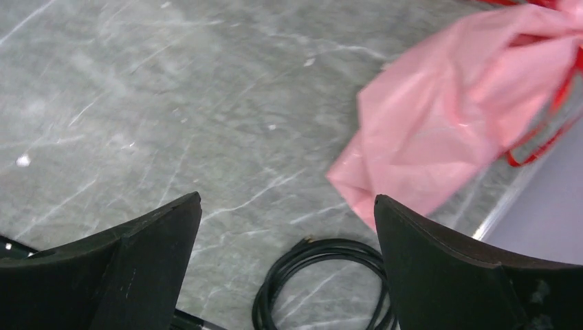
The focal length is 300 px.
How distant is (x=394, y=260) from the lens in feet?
0.384

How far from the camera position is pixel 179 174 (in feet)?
0.912

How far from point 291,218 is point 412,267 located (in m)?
0.209

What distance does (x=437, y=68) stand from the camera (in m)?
0.237

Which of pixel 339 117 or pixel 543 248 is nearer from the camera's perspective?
pixel 339 117

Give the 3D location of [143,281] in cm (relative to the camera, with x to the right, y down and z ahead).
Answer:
(-4.9, 3.8, 9.5)

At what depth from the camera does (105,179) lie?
0.270 metres

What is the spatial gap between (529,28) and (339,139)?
0.170 meters

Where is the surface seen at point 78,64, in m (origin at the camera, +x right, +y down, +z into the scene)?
(-0.183, -0.083, 0.247)

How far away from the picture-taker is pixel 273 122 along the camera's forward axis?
0.280 m

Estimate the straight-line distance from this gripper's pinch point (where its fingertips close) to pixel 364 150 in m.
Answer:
0.143

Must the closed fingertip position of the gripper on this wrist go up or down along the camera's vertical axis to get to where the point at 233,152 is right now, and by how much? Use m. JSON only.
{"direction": "up", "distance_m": 0.029}

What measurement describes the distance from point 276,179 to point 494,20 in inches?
8.67

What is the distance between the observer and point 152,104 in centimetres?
26.2

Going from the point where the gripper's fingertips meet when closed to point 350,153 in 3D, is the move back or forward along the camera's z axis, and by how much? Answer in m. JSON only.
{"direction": "forward", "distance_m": 0.131}

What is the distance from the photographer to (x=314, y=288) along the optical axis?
1.064 feet

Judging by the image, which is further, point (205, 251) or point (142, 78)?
point (205, 251)

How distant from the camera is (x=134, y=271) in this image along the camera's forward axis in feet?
0.293

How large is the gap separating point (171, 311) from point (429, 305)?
0.094m

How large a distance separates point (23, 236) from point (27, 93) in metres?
0.130

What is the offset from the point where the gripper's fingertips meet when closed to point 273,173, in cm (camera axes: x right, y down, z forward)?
(-1.7, -0.9, 14.1)

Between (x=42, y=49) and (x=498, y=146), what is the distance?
0.387 metres

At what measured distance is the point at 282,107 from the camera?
278 millimetres

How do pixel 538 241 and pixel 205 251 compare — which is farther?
pixel 538 241

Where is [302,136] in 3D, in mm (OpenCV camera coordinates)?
(6, -26, 286)
